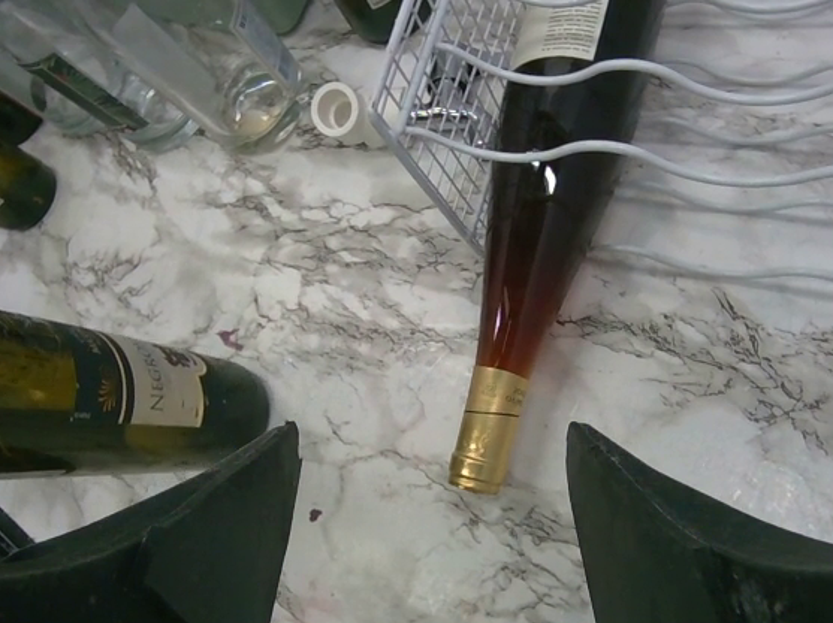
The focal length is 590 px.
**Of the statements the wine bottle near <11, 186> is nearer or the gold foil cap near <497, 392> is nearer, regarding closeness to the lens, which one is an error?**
the wine bottle is nearer

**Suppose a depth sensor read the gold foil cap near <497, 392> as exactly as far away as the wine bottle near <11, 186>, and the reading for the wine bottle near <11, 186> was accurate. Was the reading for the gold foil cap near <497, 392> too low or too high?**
too high

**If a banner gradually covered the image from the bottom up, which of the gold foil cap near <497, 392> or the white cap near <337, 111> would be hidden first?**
the gold foil cap

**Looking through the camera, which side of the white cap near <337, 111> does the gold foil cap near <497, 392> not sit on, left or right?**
left

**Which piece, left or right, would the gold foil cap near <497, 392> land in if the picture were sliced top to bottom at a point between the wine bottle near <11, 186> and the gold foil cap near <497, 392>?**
right

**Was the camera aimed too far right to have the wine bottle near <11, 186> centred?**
yes

